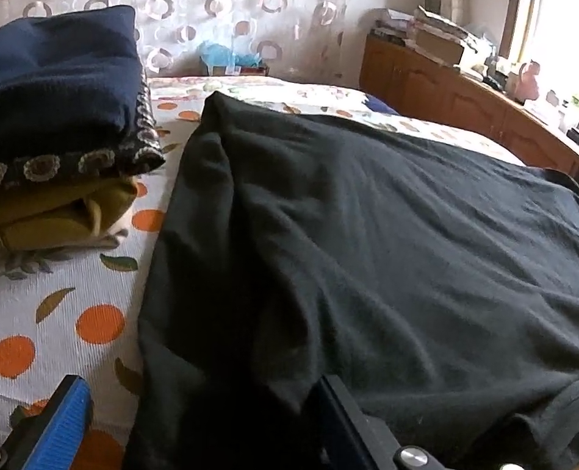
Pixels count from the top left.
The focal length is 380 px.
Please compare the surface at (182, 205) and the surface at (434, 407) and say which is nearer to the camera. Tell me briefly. The surface at (434, 407) is in front.
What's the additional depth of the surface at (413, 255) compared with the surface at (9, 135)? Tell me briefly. Approximately 0.086 m.
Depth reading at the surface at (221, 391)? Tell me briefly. 0.117 m from the camera.
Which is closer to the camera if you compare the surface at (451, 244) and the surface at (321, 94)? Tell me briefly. That's the surface at (451, 244).
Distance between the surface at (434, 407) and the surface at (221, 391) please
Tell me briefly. About 0.079 m, straight-line.
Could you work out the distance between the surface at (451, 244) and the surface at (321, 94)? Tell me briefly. Around 1.267 m, point to point.
